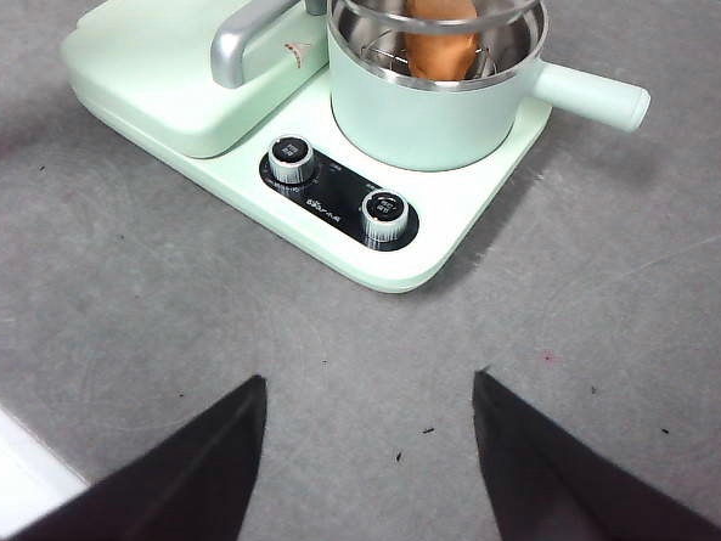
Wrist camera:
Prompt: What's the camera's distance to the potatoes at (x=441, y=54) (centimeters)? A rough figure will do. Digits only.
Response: 39

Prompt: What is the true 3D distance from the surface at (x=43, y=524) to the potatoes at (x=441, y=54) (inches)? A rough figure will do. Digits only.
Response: 15

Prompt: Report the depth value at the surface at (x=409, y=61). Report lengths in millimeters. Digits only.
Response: 416

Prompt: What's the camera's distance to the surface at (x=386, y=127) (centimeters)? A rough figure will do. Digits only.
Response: 39

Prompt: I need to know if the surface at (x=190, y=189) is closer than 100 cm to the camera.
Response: Yep.

